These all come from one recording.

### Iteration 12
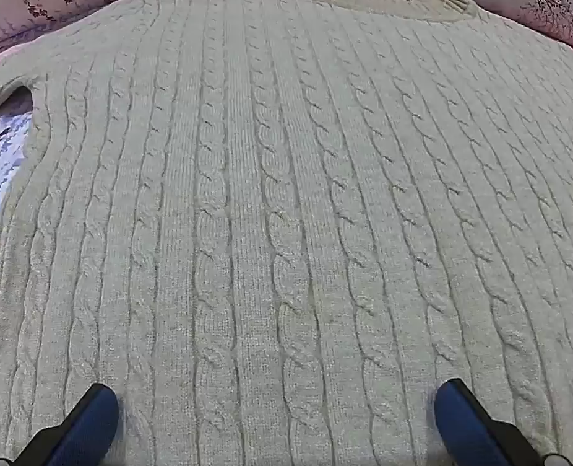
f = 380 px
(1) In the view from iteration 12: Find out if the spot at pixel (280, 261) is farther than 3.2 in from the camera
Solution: Yep
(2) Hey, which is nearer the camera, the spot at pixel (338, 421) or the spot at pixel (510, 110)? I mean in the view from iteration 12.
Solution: The spot at pixel (338, 421)

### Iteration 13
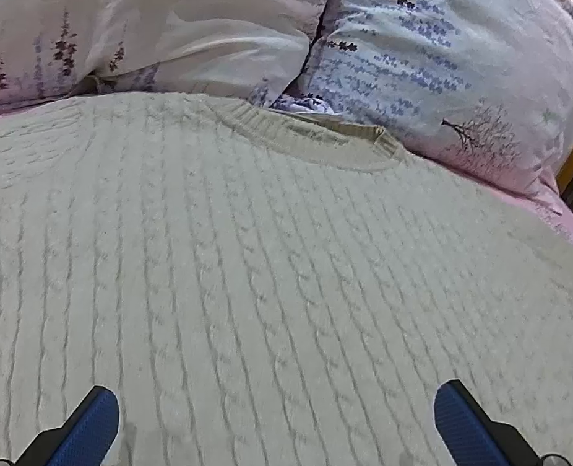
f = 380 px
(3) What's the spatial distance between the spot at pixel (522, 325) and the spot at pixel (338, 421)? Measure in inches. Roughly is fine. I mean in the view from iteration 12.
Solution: 3 in
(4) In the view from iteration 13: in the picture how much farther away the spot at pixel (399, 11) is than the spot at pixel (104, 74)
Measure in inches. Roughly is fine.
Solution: 2 in
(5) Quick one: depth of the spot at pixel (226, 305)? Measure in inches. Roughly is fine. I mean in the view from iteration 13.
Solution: 7 in
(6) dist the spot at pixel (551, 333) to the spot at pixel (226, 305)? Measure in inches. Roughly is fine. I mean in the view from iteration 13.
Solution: 10 in
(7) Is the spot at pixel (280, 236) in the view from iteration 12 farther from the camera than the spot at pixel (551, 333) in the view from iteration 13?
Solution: Nope
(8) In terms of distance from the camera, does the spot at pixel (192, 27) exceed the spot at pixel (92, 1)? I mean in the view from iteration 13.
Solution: Yep
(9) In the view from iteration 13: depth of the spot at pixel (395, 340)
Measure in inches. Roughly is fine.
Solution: 8 in
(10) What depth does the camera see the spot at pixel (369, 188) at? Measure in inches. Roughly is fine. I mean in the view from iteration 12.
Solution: 6 in
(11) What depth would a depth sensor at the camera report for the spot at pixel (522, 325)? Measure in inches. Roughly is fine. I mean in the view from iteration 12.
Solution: 5 in
